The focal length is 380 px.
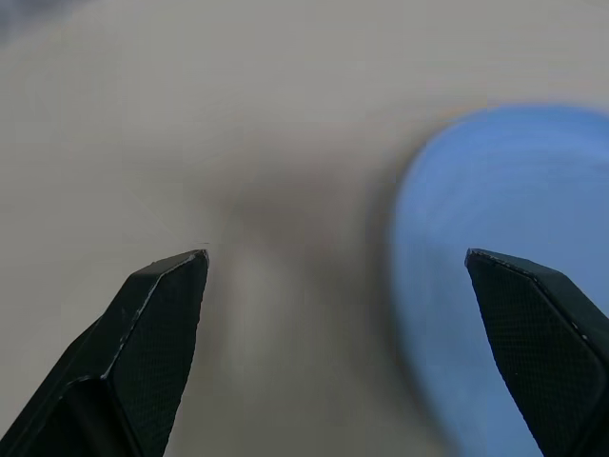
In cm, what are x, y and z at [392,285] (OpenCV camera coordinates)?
(2.9, 1.8, 12.3)

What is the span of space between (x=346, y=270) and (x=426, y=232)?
33mm

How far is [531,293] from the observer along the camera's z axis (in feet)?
0.240

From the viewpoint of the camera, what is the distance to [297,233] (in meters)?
0.130

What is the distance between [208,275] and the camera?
4.70 inches

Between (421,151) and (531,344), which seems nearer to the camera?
(531,344)

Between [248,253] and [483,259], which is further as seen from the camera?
[248,253]

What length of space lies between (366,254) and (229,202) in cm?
5.1

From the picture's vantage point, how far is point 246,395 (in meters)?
0.101

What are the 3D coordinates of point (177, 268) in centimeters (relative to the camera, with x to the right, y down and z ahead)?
(-2.8, 0.9, 8.4)

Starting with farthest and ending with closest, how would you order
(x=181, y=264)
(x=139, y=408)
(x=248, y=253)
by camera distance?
(x=248, y=253) > (x=181, y=264) > (x=139, y=408)

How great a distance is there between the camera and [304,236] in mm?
130

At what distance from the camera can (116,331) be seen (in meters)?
0.062

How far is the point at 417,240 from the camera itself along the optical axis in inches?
5.17

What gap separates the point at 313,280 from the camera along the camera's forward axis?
0.404 feet

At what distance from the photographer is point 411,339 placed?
0.113 metres

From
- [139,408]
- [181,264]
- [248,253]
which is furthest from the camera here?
[248,253]

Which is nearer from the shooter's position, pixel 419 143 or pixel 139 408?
pixel 139 408

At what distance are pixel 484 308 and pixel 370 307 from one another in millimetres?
35

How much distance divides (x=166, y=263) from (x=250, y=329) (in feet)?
0.123

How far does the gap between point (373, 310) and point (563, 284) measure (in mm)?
57

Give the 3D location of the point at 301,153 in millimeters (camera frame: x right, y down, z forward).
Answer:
(-1, -29, 144)
